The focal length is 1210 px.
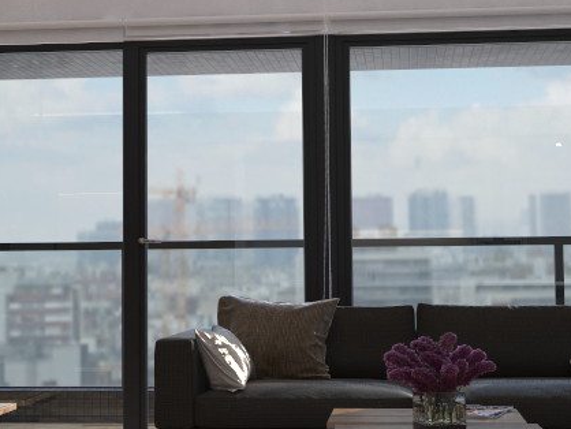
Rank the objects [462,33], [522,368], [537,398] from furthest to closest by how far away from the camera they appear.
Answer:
[462,33] > [522,368] > [537,398]

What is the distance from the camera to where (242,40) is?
624 cm

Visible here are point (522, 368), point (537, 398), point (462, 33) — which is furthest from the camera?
point (462, 33)

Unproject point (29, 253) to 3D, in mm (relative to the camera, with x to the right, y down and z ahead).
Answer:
(-1335, 202, 6314)

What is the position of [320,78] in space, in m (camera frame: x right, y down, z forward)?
(0.18, -0.69, 6.17)

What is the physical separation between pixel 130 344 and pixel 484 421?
8.72 feet

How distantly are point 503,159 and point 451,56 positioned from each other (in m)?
0.59

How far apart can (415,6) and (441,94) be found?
47cm

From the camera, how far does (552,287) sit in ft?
19.9

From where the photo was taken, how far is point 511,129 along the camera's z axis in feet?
20.1

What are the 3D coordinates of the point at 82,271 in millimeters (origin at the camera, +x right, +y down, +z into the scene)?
(-1052, 293, 6285)

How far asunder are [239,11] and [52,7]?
99 cm

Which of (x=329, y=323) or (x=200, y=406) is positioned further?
(x=329, y=323)

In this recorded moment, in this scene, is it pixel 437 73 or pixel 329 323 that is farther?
pixel 437 73

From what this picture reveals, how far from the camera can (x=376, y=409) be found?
4.36 metres

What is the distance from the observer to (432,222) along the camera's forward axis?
20.1 feet

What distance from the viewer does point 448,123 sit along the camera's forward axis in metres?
6.15

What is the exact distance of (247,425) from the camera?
4878 millimetres

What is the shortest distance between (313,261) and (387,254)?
1.23 ft

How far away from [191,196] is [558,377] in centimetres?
208

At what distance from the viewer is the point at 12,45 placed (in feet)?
20.8

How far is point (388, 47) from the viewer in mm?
6189

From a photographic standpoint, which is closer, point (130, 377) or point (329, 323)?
point (329, 323)
